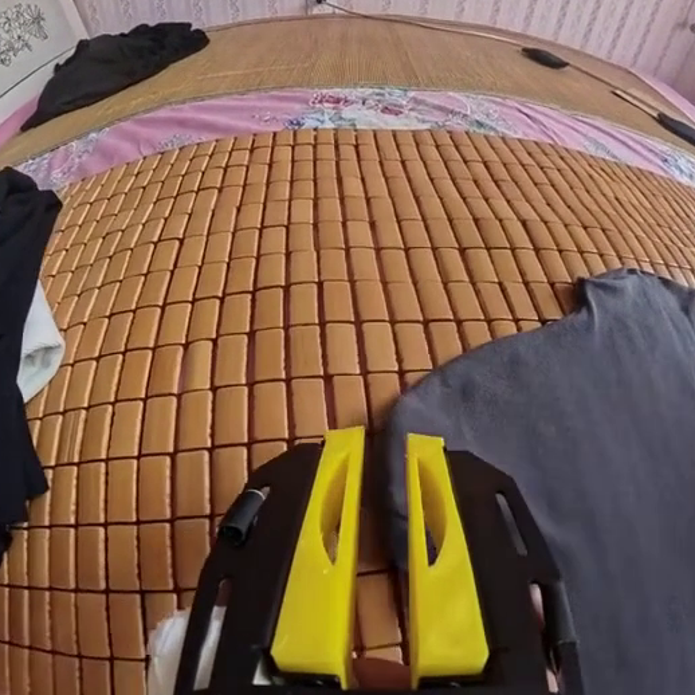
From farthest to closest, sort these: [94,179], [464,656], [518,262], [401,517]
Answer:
1. [94,179]
2. [518,262]
3. [401,517]
4. [464,656]

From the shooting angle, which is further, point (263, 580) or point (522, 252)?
point (522, 252)

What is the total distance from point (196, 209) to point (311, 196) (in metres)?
0.115

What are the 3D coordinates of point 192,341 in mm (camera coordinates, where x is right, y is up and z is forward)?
(-112, 8, 267)

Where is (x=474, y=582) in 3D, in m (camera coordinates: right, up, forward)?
(0.025, -0.046, 0.062)

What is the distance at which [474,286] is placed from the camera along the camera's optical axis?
0.989ft

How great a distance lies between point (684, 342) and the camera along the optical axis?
270mm

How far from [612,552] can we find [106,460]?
334mm

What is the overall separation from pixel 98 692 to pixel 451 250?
16.40 inches

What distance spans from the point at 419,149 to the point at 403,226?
169 millimetres

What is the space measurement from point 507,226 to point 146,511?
382mm

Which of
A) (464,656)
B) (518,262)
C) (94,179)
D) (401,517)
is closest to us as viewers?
(464,656)

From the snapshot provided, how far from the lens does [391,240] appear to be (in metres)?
0.329

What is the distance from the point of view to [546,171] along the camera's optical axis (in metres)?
0.422

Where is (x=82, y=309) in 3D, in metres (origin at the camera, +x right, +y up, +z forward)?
(-0.234, 0.044, 0.296)

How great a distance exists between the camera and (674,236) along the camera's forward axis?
0.375 meters

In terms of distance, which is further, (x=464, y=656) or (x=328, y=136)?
(x=328, y=136)

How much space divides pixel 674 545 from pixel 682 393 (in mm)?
135

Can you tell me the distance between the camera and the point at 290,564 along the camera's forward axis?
7.0 centimetres

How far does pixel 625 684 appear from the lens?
0.401ft

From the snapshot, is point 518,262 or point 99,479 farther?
point 518,262

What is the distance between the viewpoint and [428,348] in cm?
26.5

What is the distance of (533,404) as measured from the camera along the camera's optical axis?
9.24 inches
